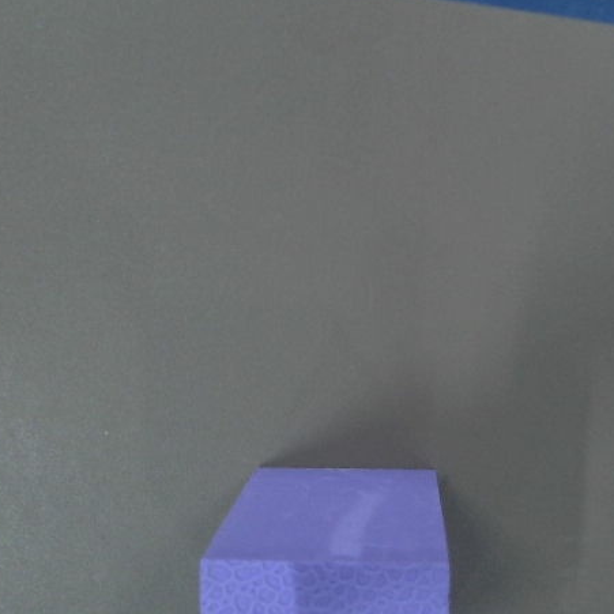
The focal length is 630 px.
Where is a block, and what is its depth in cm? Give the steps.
Pixel: (313, 539)
Endpoints: (213, 541), (445, 541)
Size in the image = 445 - 213 = 232 px
Actual size ~ 6.1 cm
Depth = focal length * actual size / size in the image = 630 * 6.1 / 232 = 16.6 cm
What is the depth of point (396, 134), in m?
0.20
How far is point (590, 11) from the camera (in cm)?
19.9
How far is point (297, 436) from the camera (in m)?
0.21
